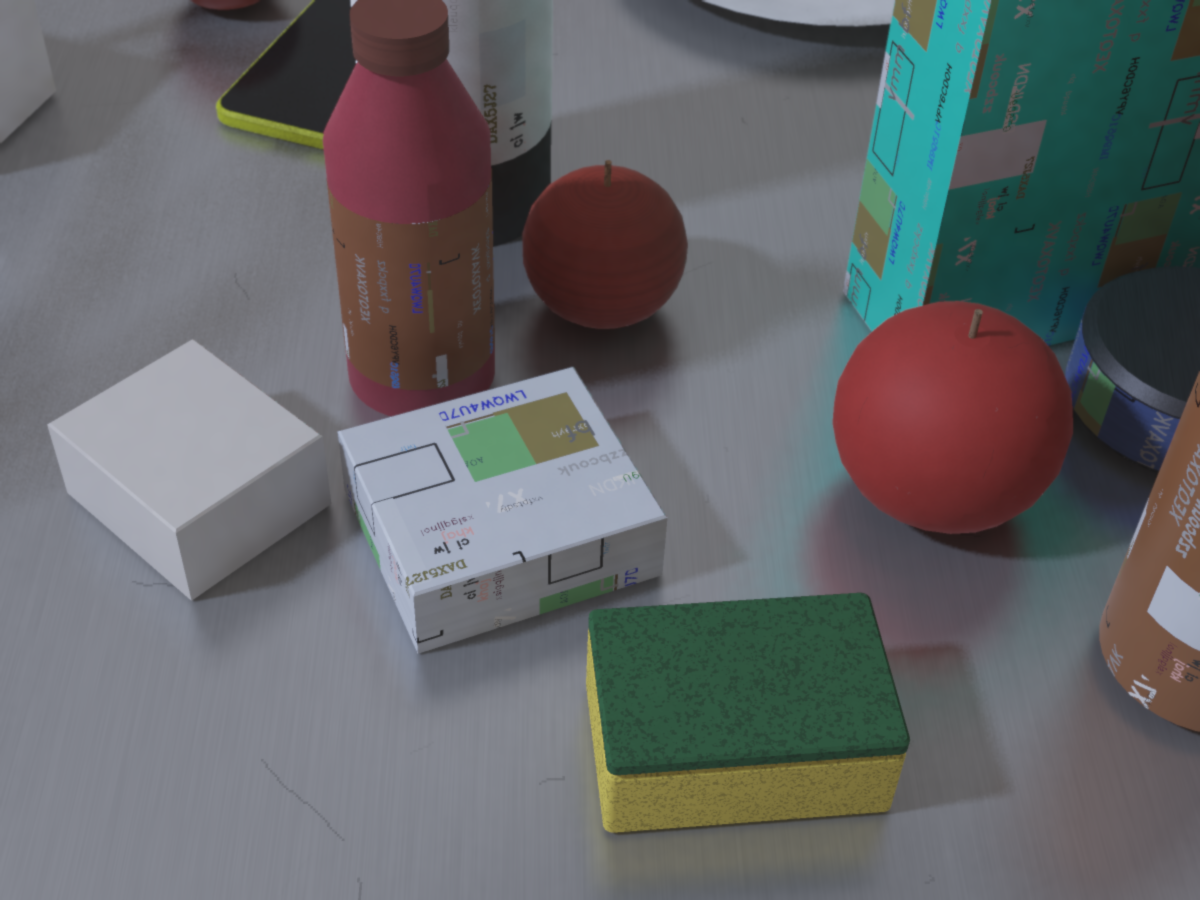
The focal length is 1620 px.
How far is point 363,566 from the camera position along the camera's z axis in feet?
1.76

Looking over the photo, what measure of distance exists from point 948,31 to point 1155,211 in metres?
0.12

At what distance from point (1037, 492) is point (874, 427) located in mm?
58

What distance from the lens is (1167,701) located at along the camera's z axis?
19.32 inches

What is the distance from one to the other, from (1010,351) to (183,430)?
26.7 centimetres

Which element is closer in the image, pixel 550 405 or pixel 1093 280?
pixel 550 405

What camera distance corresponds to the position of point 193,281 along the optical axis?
2.083 feet

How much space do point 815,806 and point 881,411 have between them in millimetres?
127

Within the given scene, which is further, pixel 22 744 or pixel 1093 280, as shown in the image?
pixel 1093 280

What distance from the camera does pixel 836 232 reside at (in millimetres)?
669

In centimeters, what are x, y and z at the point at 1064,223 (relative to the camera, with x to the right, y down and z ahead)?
(16.5, -8.0, 57.7)

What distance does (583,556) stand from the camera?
1.680ft

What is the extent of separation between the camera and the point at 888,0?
2.559ft

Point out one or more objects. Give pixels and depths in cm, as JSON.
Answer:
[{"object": "sponge", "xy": [742, 712], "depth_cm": 45.6}, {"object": "bottle", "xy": [411, 214], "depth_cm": 51.9}]

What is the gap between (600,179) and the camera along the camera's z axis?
0.59 m

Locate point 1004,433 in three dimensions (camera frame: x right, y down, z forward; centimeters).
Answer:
(12.6, -0.5, 50.5)

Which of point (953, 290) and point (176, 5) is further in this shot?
point (176, 5)

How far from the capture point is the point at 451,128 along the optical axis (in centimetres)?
51.2
